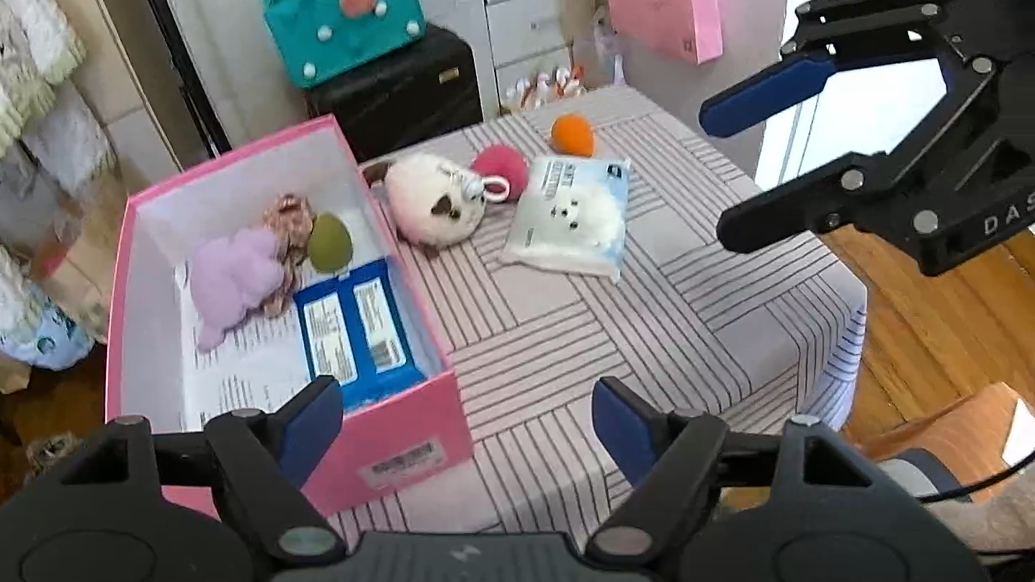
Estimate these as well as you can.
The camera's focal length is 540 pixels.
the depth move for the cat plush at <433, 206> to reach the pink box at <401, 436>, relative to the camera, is closer
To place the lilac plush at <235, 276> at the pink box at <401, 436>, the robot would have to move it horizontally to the right in the image.
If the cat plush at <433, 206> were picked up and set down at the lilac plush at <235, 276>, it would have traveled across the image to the left.
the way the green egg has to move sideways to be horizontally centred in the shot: right.
